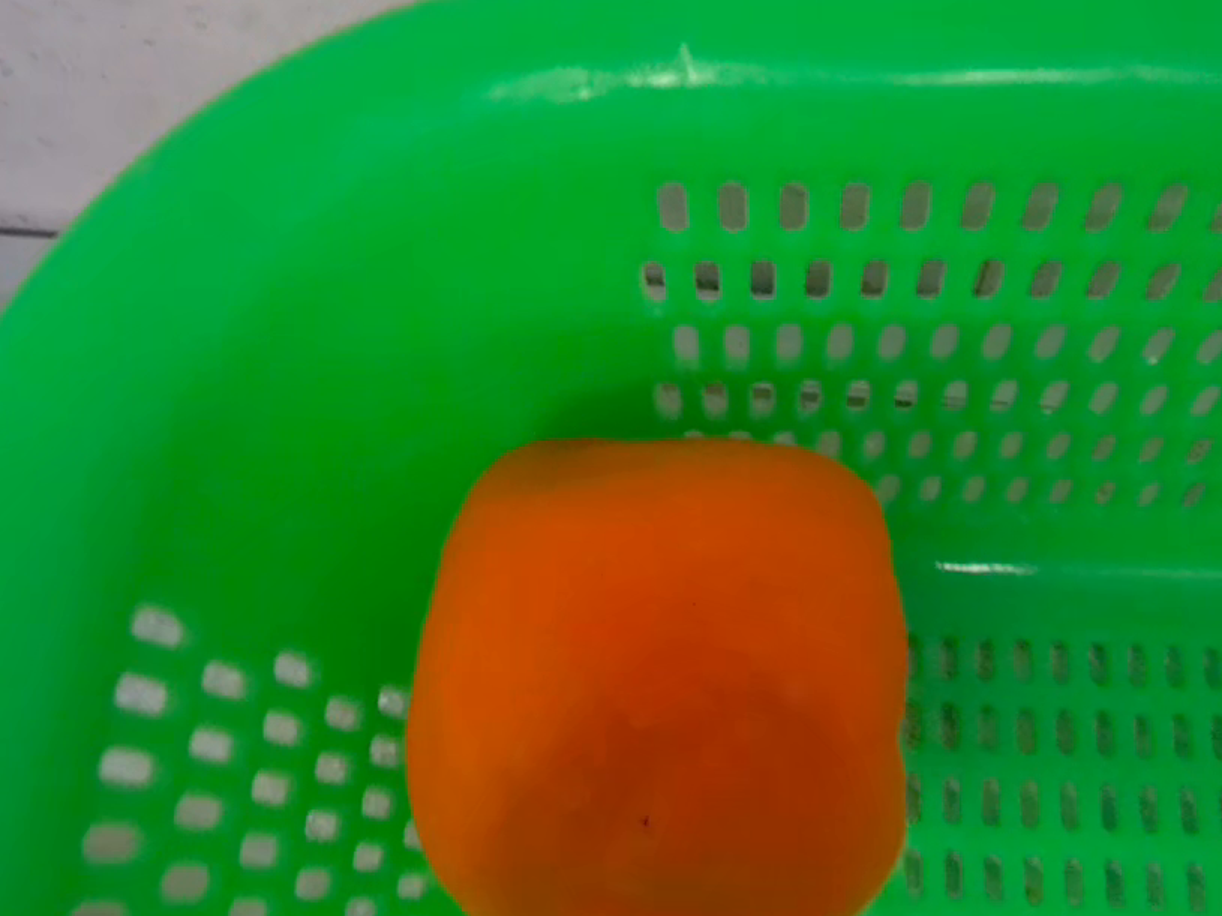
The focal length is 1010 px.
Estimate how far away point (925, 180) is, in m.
0.114
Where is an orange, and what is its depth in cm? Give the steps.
Pixel: (664, 645)
Edge pixels: (411, 718), (901, 718)
Span in pixels = 901 - 411 = 490 px
Actual span: about 6.2 cm
Distance from the camera = focal length * actual span / span in pixels = 1010 * 6.2 / 490 = 12.8 cm
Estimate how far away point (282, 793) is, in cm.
13.4
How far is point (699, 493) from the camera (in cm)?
13.4
